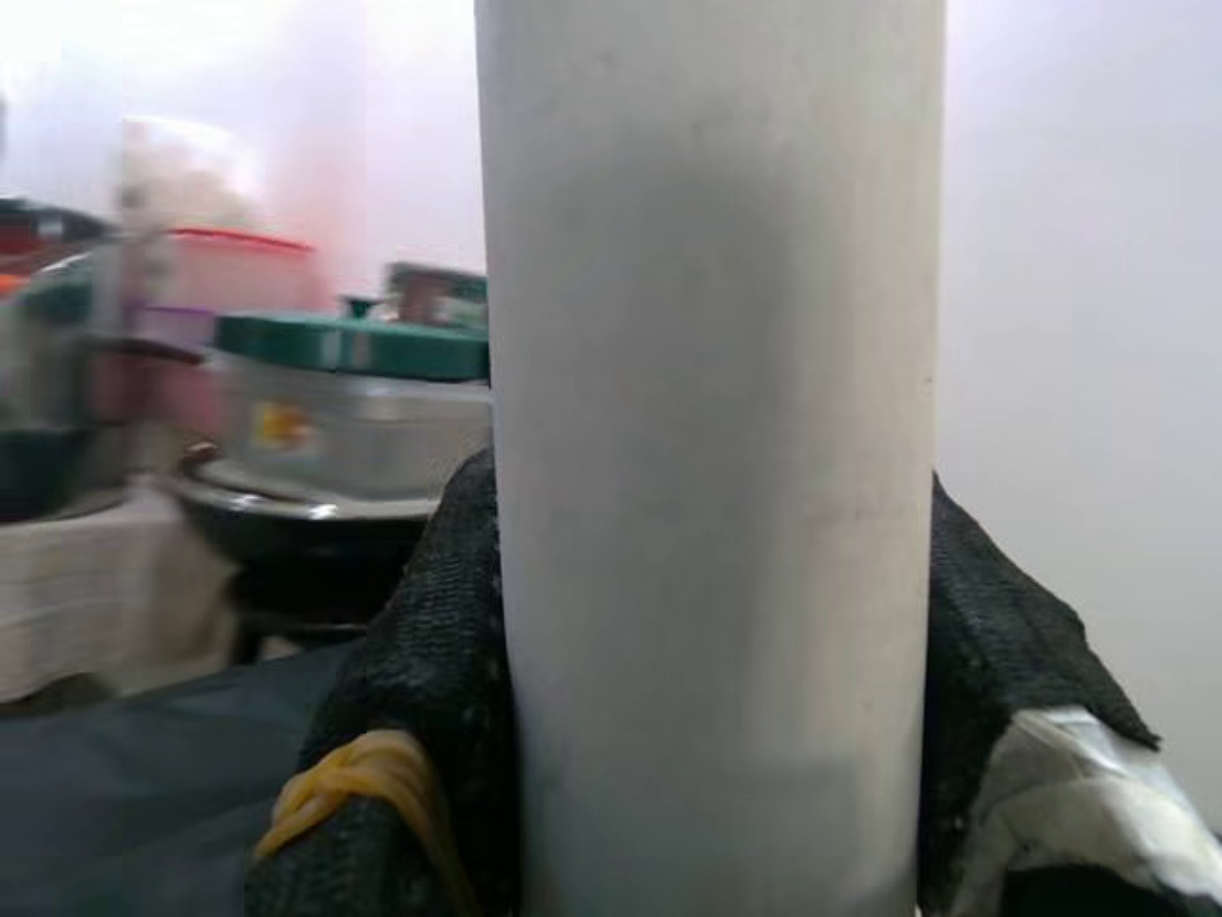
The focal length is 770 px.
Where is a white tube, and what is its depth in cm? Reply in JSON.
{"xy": [711, 170], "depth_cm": 5.2}
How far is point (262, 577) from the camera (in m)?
0.871
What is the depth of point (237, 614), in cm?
84.1
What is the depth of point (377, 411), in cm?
85.4
